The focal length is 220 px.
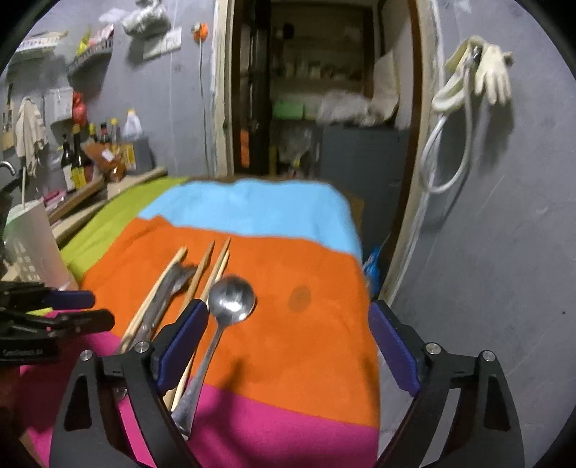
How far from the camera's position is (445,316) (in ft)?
1.967

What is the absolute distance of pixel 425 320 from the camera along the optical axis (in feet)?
2.392

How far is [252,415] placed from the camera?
0.353 ft

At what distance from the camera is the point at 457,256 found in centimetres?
57.9

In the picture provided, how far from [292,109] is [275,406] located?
6.121ft

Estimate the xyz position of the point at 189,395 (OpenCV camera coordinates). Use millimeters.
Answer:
(-67, 107, 114)

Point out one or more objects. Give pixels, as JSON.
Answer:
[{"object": "holder", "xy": [32, 245]}]

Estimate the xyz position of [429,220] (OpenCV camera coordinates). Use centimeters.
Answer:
(54.8, -7.5, 71.4)

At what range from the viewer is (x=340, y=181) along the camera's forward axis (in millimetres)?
1058

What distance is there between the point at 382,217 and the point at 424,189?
487 millimetres

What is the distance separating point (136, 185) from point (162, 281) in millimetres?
555

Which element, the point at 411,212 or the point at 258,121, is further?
the point at 258,121

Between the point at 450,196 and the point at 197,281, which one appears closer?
the point at 197,281

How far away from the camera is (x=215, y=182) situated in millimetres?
463

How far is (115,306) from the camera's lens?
0.177 m

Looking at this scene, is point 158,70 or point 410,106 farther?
point 410,106

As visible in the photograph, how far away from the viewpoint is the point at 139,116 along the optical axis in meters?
0.614

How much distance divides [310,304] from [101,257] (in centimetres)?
30.0
